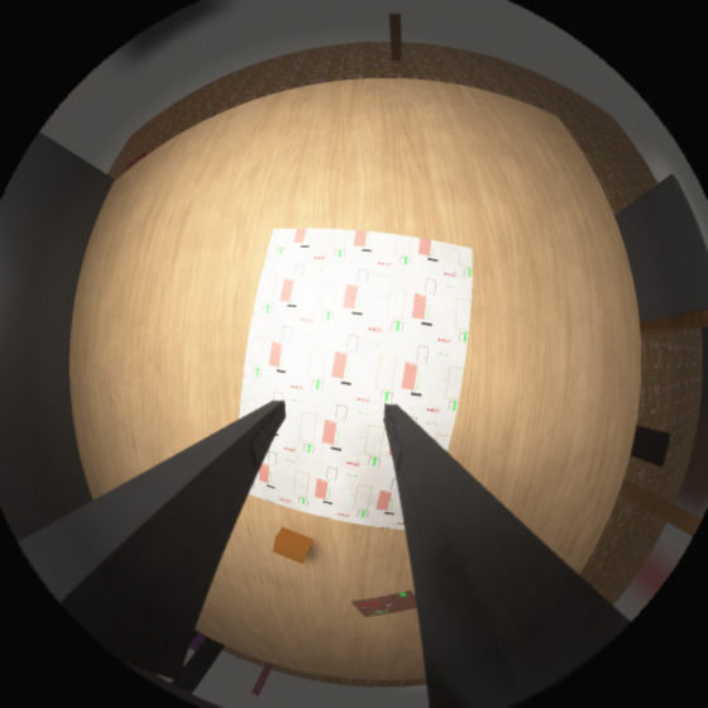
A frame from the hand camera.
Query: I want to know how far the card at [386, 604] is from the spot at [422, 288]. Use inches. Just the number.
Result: 15.9
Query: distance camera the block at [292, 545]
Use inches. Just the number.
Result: 7.6
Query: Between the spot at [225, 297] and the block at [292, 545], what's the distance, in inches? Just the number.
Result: 11.0
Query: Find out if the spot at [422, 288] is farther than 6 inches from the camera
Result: yes
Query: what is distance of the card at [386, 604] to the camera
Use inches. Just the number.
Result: 7.7
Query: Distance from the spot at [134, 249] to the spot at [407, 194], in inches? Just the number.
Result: 17.4
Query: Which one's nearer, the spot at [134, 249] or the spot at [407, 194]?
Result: spot at [407, 194]
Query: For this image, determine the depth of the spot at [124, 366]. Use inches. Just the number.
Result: 10.0
